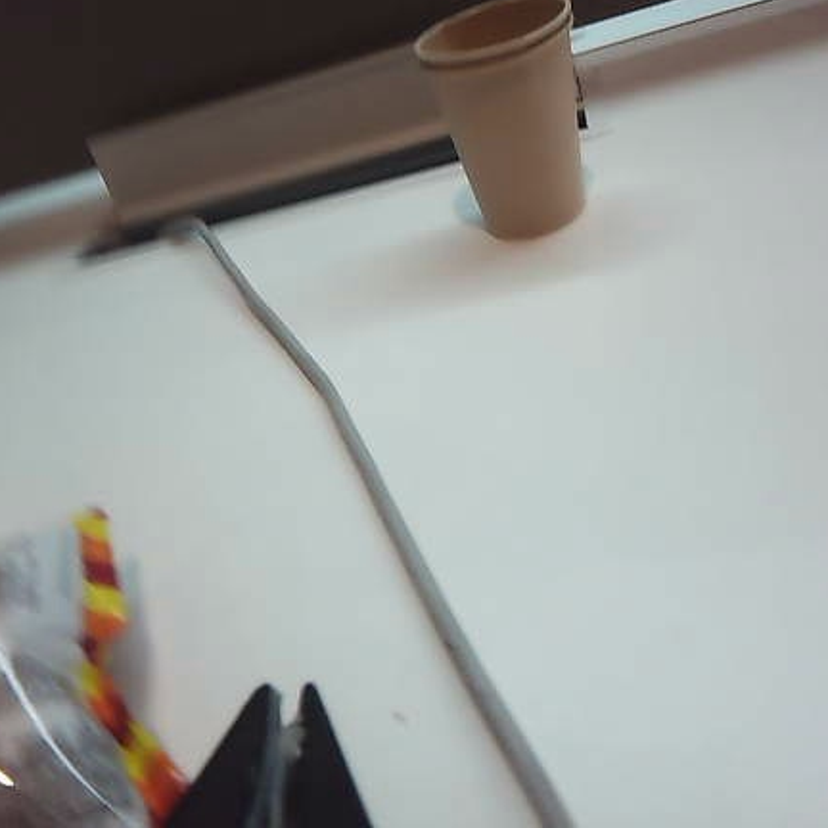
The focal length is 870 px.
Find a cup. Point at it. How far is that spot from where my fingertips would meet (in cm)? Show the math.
Where the fingertips would meet: pixel (287, 704), depth ≈ 9.6 cm
Cup: pixel (510, 114), depth ≈ 40.1 cm
Ahead = object depth - fingertip depth = 40.1 - 9.6 = 30.5 cm
Right of the fingertips ≈ 7.4 cm
Down from the fingertips ≈ -15.3 cm
Distance = sqrt(ahead^2 + right^2 + down^2) = sqrt(30.5^2 + 7.4^2 + (-15.3)^2) = 34.9 cm
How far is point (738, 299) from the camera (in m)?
0.35
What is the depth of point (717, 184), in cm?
42.4
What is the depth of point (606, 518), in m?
0.28
